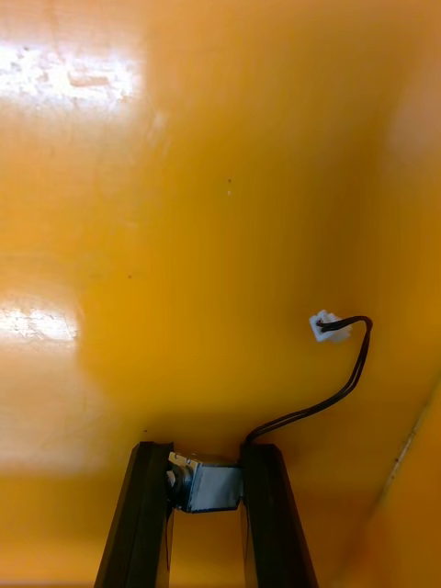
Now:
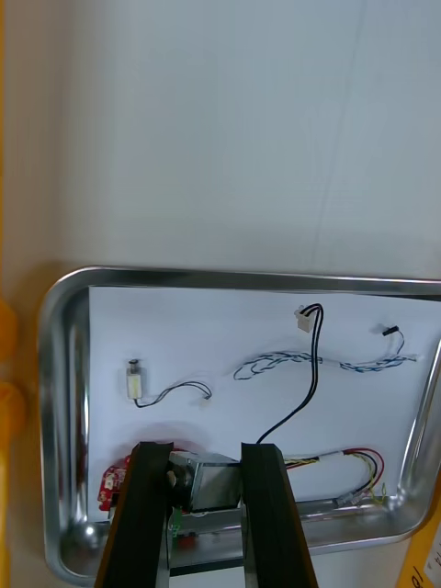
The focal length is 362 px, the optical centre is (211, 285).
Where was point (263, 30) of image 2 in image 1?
out of view
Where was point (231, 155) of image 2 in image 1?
out of view
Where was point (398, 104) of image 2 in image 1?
out of view
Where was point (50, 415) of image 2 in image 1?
out of view
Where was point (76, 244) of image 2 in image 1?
out of view
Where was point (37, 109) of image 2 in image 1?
out of view
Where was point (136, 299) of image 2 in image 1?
out of view
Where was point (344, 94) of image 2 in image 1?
out of view
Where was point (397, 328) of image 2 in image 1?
out of view
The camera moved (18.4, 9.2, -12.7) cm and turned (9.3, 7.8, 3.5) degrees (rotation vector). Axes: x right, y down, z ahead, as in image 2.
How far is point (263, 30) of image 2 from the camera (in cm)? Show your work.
Match in image 1: out of view, so can't triangulate
Estimated depth ≈ 23.2 cm
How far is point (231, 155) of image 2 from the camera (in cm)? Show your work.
Match in image 1: out of view, so can't triangulate
Estimated depth ≈ 24.9 cm
